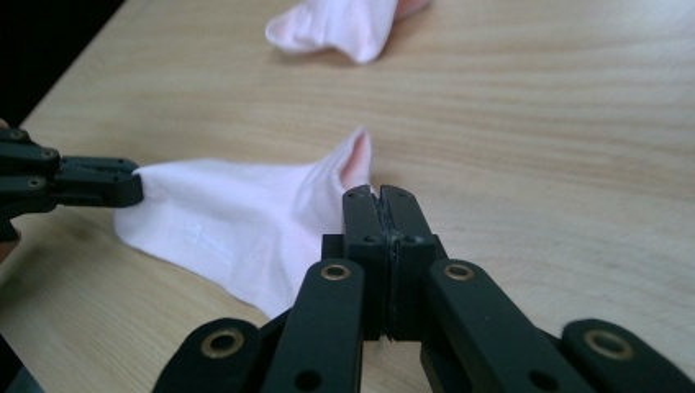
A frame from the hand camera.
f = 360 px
<question>What's the depth to point <161, 169>?</question>
<answer>20.1 cm.</answer>
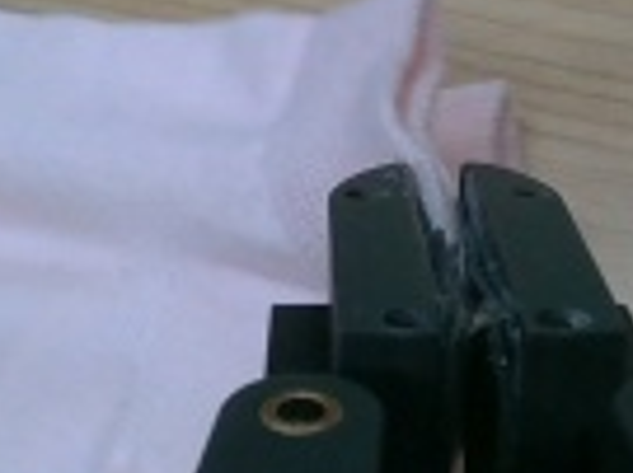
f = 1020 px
<question>What's the depth to point <194, 7>?</question>
<answer>20.7 cm.</answer>
